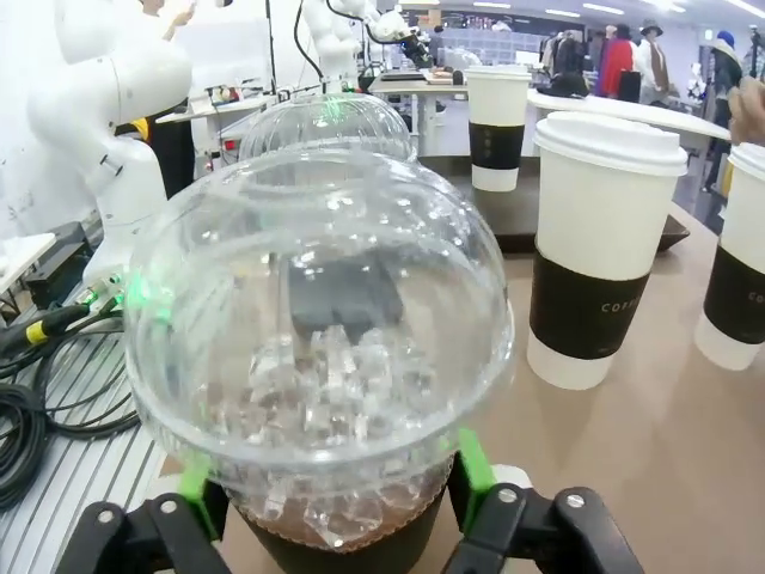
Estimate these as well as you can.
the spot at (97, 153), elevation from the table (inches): 4.7
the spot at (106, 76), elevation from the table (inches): 8.6
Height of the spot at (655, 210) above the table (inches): 5.2
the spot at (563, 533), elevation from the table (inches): 4.0
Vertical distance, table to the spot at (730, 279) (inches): 2.9
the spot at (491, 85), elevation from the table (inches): 6.0
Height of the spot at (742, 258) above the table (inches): 3.6
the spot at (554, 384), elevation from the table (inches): 0.0
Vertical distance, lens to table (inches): 8.0
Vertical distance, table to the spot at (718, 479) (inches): 0.0
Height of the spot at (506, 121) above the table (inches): 4.3
